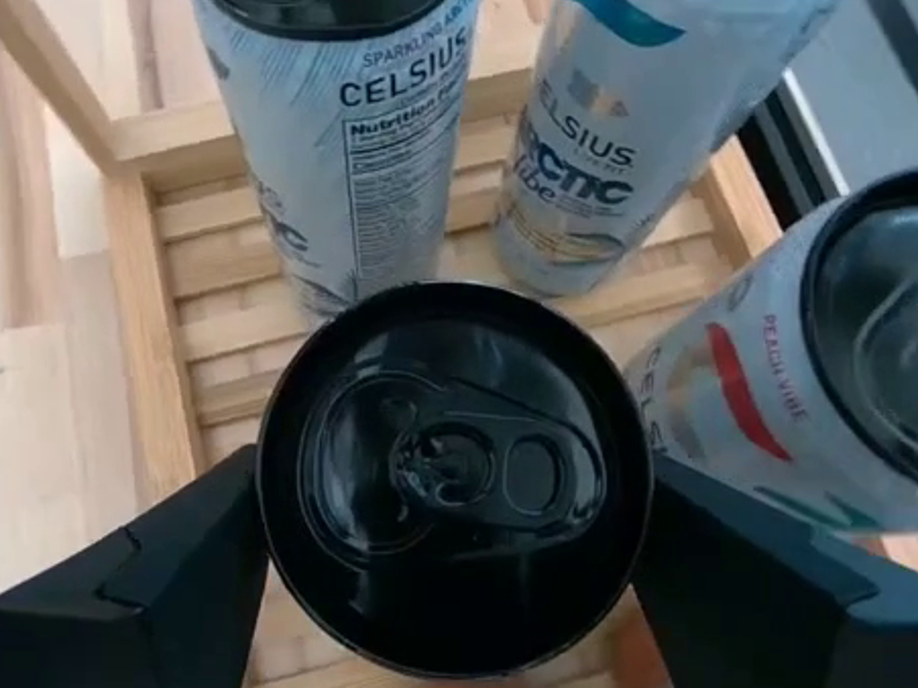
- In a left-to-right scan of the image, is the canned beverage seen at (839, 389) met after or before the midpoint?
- after
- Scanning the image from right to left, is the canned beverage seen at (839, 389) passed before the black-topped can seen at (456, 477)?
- yes
